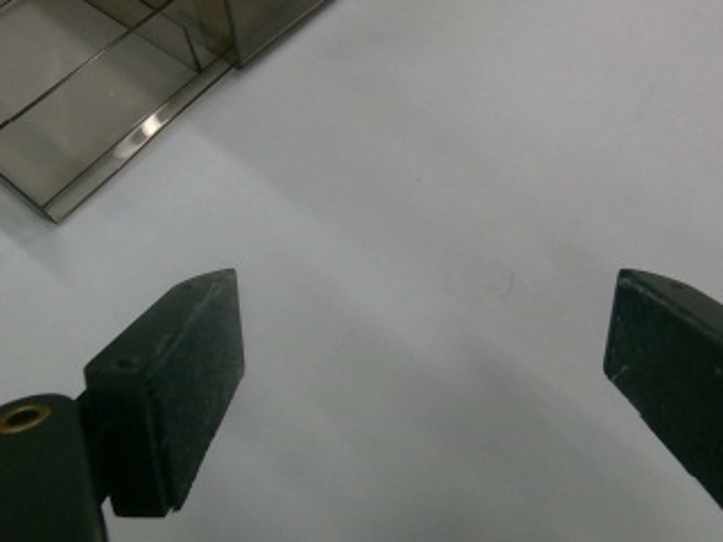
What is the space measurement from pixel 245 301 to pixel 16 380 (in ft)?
0.19

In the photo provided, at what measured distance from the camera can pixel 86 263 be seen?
0.447ft

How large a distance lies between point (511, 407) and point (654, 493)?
4.0 centimetres

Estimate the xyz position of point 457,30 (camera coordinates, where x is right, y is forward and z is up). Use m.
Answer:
(0.036, 0.183, 0.091)

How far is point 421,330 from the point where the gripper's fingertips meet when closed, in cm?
2.3

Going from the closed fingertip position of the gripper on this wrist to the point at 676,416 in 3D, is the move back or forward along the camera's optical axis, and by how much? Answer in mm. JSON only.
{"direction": "back", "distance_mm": 34}

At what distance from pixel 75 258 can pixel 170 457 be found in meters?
0.09

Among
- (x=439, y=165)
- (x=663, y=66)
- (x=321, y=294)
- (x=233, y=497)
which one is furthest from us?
(x=663, y=66)

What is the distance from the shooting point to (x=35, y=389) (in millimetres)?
122

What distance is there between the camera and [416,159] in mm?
157

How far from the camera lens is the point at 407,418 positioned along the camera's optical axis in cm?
12.3

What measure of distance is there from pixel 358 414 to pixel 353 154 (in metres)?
0.08

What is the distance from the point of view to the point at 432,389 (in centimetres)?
12.6

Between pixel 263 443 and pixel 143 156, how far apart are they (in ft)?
0.30

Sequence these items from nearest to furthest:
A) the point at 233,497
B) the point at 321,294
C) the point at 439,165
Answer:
1. the point at 233,497
2. the point at 321,294
3. the point at 439,165

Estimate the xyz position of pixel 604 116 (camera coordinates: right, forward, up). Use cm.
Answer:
(8.6, 16.9, 5.5)

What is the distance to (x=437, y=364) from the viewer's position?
5.08 inches

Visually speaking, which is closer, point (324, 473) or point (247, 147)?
point (324, 473)

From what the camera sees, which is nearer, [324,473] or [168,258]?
[324,473]

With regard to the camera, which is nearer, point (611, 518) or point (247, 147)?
point (611, 518)

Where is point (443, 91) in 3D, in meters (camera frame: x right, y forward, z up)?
(0.029, 0.169, 0.062)

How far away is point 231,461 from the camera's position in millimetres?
117

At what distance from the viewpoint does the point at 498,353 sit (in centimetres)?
13.1

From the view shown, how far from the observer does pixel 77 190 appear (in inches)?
5.66

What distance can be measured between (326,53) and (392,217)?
0.07 meters

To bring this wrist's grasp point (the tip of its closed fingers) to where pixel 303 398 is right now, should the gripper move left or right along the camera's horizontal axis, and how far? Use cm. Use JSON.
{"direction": "left", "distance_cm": 2.9}

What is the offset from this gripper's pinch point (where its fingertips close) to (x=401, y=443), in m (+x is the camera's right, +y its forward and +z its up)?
(-0.004, 0.009, -0.034)
